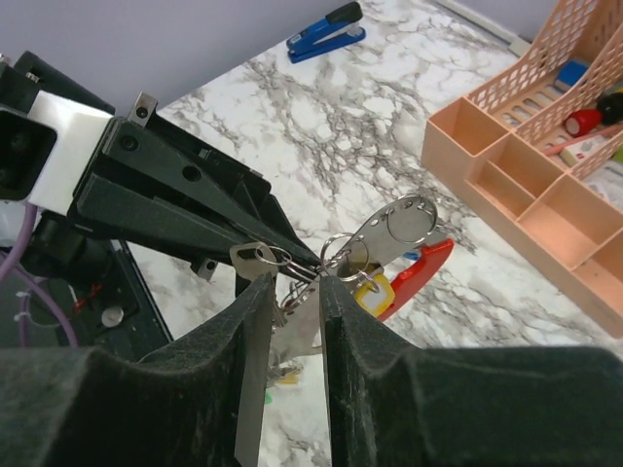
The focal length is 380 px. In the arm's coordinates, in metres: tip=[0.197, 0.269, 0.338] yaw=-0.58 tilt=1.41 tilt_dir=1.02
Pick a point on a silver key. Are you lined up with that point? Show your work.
Silver key: pixel (249, 267)
Where the gripper would land if lowered straight down: (316, 332)
Offset right in the picture ~ -0.028 m
Offset up in the picture ~ 0.022 m
Picture right, in the arm's axes = (cos(yaw), sin(yaw)) = (cos(-0.58), sin(-0.58)) = (0.836, -0.548)
Picture up, in the arm's axes = (-sin(yaw), cos(yaw)) = (0.548, 0.836)
Move = offset right * picture right + offset up * picture up = -0.028 * (0.836, -0.548) + 0.022 * (0.548, 0.836) = (-0.011, 0.034) m
New position = tip + move = (0.197, 0.269) + (-0.011, 0.034) = (0.186, 0.303) m
Length of the move = sqrt((-0.011)**2 + 0.034**2) = 0.036 m
Lined up (within 0.02 m)? 0.036 >= 0.02, so no
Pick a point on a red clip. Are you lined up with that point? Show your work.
Red clip: pixel (414, 277)
Where the gripper would land if lowered straight down: (316, 332)
Offset right in the picture ~ 0.056 m
Offset up in the picture ~ 0.030 m
Picture right, in the arm's axes = (cos(yaw), sin(yaw)) = (cos(-0.58), sin(-0.58)) = (0.836, -0.548)
Picture up, in the arm's axes = (-sin(yaw), cos(yaw)) = (0.548, 0.836)
Move = offset right * picture right + offset up * picture up = 0.056 * (0.836, -0.548) + 0.030 * (0.548, 0.836) = (0.063, -0.006) m
New position = tip + move = (0.197, 0.269) + (0.063, -0.006) = (0.260, 0.263) m
Length of the move = sqrt(0.063**2 + (-0.006)**2) = 0.063 m
Lined up (within 0.02 m)? 0.063 >= 0.02, so no
